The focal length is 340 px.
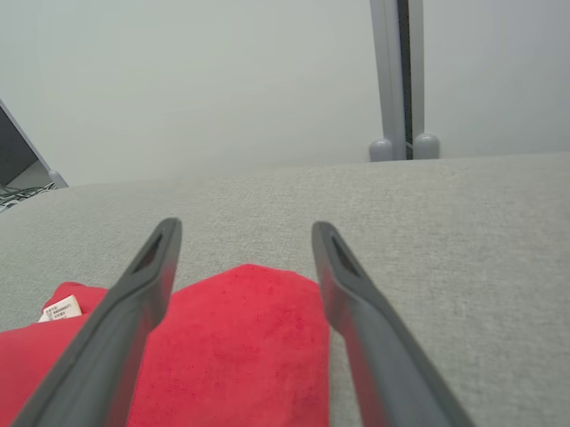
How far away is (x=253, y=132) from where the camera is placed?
2.221 feet

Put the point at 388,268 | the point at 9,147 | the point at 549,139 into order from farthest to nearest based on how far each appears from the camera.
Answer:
the point at 9,147 > the point at 549,139 > the point at 388,268

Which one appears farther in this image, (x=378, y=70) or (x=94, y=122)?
(x=94, y=122)

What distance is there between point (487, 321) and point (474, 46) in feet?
1.497

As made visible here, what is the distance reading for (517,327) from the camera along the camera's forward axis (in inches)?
6.77

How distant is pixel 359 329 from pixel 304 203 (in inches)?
9.10

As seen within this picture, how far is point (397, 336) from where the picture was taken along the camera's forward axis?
2.78 inches

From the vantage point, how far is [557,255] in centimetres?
20.2

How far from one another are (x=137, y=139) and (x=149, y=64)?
0.207 m

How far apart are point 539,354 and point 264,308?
12.7 centimetres

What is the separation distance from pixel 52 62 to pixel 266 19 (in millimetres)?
534

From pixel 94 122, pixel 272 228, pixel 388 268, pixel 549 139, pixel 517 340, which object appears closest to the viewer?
pixel 517 340

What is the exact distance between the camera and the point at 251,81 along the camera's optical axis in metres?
0.610

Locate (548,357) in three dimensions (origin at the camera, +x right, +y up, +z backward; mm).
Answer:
(118, -65, -158)

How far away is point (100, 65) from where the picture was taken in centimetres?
67.6

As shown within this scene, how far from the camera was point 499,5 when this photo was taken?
451 millimetres

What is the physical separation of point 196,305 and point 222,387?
43mm

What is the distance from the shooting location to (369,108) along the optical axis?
1.916ft

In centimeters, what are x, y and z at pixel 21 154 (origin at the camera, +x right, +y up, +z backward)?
(-136.0, 30.5, -156.7)

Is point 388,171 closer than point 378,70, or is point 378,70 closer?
point 388,171

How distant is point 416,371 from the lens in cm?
6.4

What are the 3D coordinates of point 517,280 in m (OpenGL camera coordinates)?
(0.127, -0.037, -0.193)

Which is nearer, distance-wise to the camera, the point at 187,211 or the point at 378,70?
the point at 187,211
